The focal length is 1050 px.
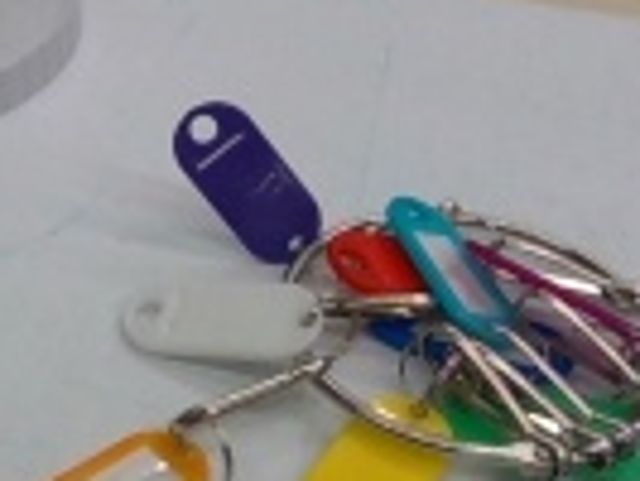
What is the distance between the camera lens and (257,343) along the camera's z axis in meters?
0.238

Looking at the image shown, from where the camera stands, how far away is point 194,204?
290 mm

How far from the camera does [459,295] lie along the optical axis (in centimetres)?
25.1

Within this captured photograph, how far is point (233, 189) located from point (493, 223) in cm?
7.2

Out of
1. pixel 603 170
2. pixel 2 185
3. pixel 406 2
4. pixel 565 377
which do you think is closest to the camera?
pixel 565 377

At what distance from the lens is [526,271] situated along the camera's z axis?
0.256 m

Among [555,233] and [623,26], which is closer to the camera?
[555,233]

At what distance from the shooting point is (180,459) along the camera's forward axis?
0.218m

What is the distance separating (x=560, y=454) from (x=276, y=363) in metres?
0.060

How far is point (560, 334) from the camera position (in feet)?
0.825

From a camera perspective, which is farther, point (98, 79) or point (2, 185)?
point (98, 79)

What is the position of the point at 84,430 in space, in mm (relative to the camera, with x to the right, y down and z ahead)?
(-51, 41, 224)

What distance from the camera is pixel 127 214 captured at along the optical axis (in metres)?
0.284

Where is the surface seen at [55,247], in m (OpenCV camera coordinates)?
(-0.069, 0.002, 0.268)

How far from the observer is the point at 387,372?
0.819ft

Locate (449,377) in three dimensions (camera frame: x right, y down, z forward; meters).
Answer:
(0.026, 0.028, 0.233)

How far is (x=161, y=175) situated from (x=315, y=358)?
0.289 feet

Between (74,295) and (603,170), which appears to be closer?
(74,295)

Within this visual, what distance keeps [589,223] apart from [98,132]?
14.1 cm

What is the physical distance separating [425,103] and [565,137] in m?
0.043

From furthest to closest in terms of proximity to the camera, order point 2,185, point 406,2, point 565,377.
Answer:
point 406,2
point 2,185
point 565,377

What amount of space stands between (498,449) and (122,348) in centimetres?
8.5

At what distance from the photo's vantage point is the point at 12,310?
0.249 m
